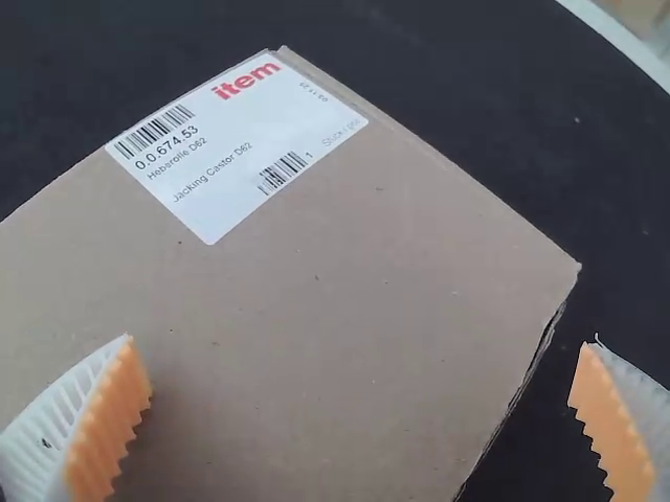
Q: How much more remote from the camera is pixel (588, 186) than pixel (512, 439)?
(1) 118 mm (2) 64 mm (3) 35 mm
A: (1)
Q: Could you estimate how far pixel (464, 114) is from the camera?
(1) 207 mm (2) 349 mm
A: (2)
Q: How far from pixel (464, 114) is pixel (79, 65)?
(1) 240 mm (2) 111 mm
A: (1)
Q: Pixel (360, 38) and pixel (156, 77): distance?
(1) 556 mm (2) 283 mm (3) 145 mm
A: (3)
